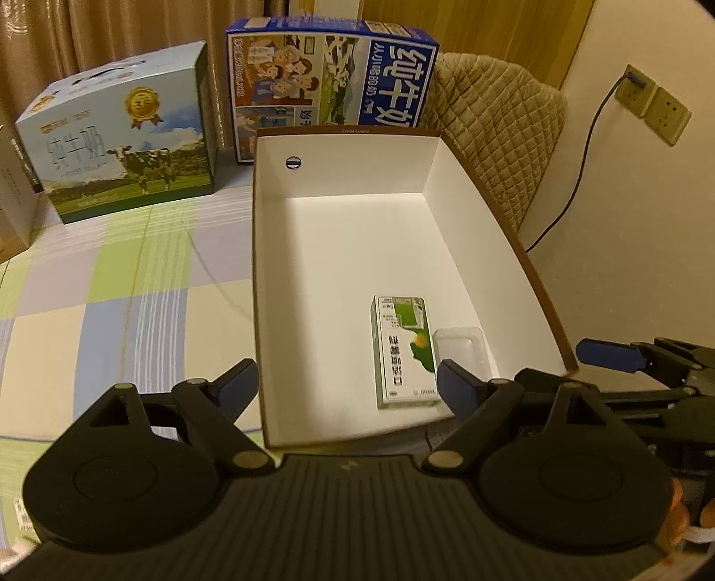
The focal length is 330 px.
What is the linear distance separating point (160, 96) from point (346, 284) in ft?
1.05

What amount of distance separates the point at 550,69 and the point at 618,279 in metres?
0.47

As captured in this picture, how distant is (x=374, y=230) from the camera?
437 millimetres

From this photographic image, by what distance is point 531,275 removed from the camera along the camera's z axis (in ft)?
0.92

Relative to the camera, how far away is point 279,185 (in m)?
0.43

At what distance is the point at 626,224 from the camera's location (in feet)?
1.64

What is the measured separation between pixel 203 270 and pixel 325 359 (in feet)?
0.60

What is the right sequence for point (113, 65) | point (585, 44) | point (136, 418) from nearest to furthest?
point (136, 418) → point (113, 65) → point (585, 44)

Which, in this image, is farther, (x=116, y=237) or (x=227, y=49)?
(x=116, y=237)

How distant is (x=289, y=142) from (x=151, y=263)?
23.1cm

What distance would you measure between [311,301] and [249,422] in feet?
0.48

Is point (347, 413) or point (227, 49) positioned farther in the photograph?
point (227, 49)

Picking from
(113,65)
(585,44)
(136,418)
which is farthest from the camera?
(585,44)

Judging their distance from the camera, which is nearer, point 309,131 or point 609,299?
point 309,131

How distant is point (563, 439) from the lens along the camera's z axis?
0.06 m

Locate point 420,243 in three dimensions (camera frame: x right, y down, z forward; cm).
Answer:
(9.5, -5.4, 43.6)

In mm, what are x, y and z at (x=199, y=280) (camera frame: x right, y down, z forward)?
(-176, -4, 365)

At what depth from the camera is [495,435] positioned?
0.07 m

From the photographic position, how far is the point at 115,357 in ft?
0.97

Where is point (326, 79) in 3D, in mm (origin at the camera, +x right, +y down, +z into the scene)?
(-30, -273, 387)

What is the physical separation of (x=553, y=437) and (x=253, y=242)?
24.5 cm

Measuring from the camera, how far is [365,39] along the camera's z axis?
0.34 m

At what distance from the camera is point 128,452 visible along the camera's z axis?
5.3 cm
